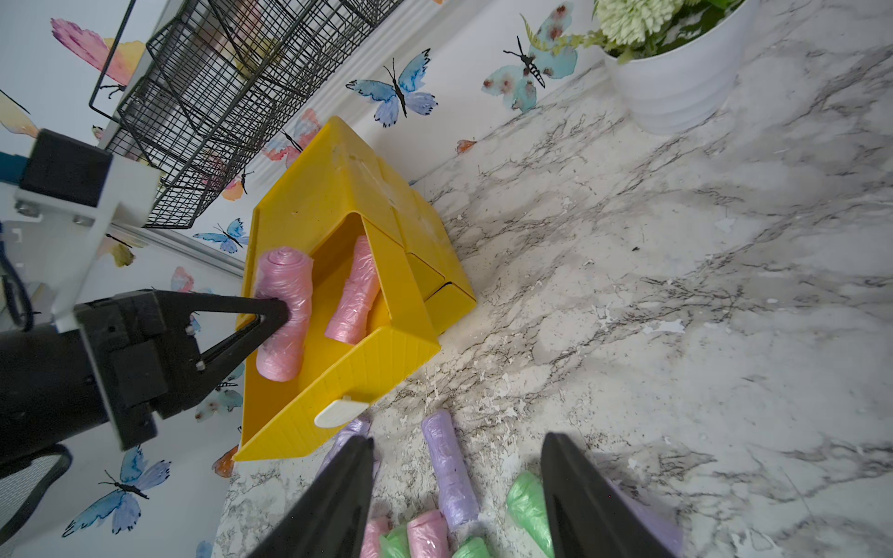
Cutting a strip off one side of this photo to lose the pink roll at 283,266 but keep the purple roll at 460,508, which side should I cut, right or left?
Options: right | left
left
From the wrist camera's view, if the gripper slides right, is it moving toward or away from the pink roll at 283,266?
Options: toward | away from
away from
Shifting the gripper to the camera's right: is that moving closer to the green roll at 525,501?
Options: no | yes
yes
